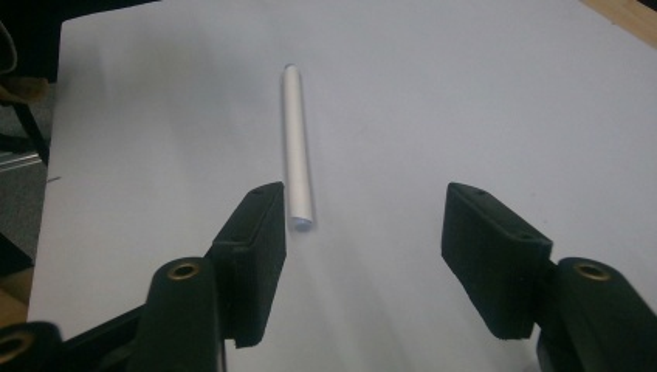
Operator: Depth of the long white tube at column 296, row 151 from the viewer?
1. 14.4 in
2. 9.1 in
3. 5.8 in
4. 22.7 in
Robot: 2
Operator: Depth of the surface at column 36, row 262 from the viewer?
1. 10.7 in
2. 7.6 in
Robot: 2
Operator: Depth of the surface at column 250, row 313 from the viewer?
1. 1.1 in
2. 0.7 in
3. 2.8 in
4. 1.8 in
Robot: 3
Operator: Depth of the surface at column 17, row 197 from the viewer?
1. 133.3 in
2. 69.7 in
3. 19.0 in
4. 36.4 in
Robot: 4
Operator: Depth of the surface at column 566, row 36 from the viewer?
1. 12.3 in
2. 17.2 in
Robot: 1
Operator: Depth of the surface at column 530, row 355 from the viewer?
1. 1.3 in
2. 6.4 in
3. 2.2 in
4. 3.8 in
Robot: 2
